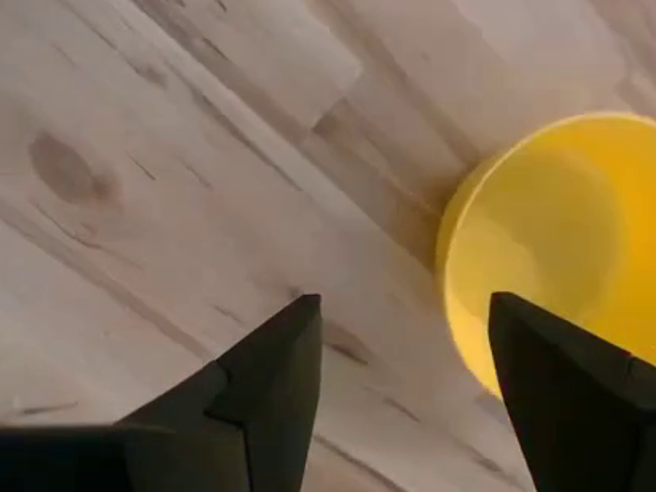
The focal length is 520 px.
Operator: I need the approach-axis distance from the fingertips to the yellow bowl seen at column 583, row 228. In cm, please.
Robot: 13.1 centimeters.
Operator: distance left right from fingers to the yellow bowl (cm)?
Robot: Right 9.3 centimeters.
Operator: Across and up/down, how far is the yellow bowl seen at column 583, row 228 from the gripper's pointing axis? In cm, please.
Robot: Right 9.3 centimeters and down 3.1 centimeters.
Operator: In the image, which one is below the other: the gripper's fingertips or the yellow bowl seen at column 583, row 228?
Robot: The gripper's fingertips.
